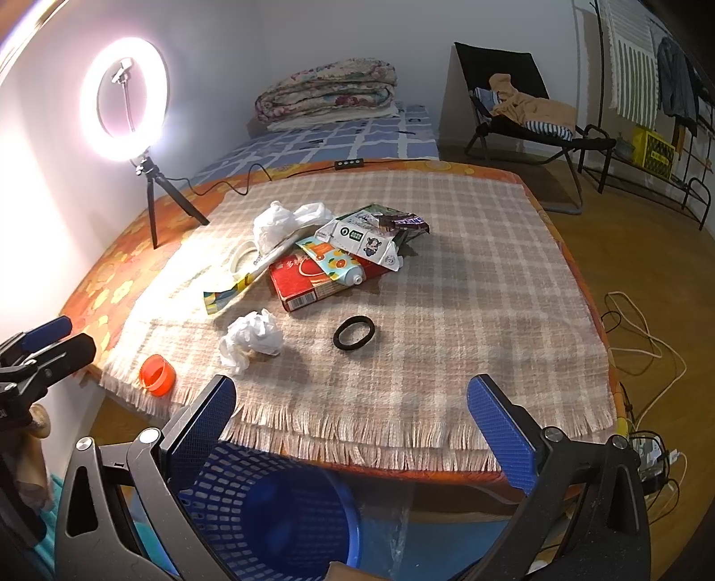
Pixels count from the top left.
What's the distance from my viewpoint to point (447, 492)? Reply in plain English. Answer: 378 mm or so.
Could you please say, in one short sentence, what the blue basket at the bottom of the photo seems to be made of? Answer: The blue basket seems to be made of plastic.
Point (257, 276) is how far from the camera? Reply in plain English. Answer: It's about 323 mm away.
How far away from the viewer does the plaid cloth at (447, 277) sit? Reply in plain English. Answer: Looks like 314 mm.
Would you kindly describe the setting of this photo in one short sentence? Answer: It is an indoor room with a bed, a folding chair and a clothes rack in the background.
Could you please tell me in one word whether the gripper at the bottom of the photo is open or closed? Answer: Open
